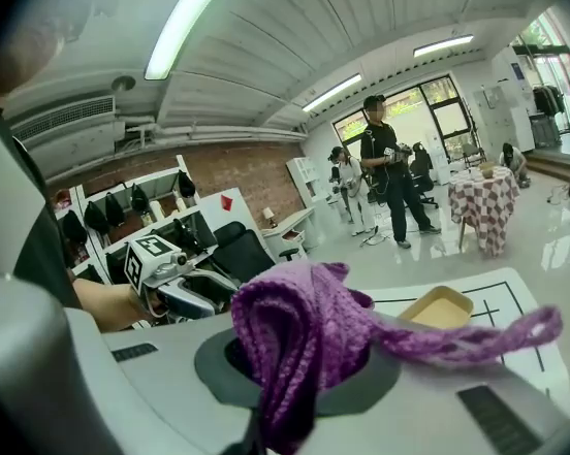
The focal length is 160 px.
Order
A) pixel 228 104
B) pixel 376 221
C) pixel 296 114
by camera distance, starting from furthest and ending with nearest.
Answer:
pixel 296 114 → pixel 376 221 → pixel 228 104

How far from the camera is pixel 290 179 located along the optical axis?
4029 mm

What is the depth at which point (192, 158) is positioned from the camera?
2.22 metres

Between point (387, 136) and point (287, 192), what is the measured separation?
268.8cm

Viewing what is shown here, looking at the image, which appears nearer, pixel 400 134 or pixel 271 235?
pixel 271 235

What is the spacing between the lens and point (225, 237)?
1.60m

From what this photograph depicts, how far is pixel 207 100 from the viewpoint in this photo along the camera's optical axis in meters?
1.86

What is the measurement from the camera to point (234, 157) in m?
2.84

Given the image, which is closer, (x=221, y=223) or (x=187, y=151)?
(x=221, y=223)

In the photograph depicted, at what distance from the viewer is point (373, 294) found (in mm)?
439

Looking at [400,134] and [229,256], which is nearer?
[229,256]

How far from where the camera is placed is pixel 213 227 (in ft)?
5.29

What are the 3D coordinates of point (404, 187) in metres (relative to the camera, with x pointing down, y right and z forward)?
(-0.494, 1.447, 1.566)

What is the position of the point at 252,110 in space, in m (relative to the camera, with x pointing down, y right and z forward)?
(-2.313, -0.686, 2.675)

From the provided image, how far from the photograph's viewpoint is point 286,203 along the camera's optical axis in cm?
369.4

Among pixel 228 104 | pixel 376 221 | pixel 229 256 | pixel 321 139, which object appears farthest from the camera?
pixel 321 139

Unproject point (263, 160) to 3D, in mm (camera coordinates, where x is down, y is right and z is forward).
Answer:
(-1536, -501, 3422)

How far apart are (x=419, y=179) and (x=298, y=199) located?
280.2cm

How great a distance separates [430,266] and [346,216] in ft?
10.19

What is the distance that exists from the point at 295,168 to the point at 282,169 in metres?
0.34

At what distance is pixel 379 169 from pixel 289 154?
10.628ft

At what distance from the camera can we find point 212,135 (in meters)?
2.21

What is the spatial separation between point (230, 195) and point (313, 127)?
3883mm
